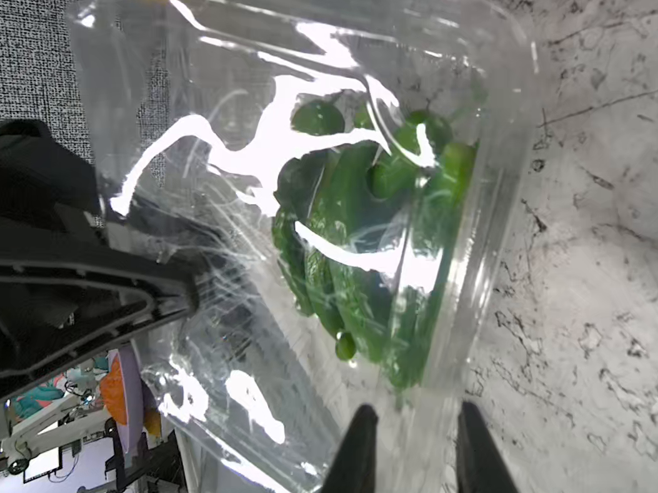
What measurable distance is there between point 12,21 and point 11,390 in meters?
0.64

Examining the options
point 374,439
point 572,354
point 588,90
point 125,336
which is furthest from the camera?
point 125,336

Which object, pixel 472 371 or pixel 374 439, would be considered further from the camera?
pixel 472 371

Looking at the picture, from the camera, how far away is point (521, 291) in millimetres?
148

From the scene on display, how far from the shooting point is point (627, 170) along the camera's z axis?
0.346ft

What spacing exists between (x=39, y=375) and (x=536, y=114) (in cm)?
19.0

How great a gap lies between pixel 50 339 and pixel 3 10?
0.64m

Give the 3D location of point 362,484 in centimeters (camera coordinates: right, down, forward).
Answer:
(0.7, 3.7, 7.6)

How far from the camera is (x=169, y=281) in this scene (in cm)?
15.8

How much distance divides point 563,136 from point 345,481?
110 millimetres

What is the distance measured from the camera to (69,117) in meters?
0.70

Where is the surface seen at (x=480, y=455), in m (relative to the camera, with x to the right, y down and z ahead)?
(0.029, 0.037, 0.081)

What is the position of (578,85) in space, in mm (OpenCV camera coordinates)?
(78, -47, 114)

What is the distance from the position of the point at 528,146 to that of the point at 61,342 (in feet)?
0.57

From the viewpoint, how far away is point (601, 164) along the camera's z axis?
11.2cm

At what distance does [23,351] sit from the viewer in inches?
6.59

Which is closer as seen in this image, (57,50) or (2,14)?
(2,14)

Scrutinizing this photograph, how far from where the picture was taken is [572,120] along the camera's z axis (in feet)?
0.39

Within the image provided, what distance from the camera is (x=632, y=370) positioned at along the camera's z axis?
114 millimetres

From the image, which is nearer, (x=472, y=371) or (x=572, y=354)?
(x=572, y=354)

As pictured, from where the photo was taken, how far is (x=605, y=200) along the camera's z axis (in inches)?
4.44

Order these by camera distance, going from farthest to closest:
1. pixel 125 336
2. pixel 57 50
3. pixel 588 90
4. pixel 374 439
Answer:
pixel 57 50
pixel 125 336
pixel 588 90
pixel 374 439

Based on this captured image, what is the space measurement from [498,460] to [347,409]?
134mm
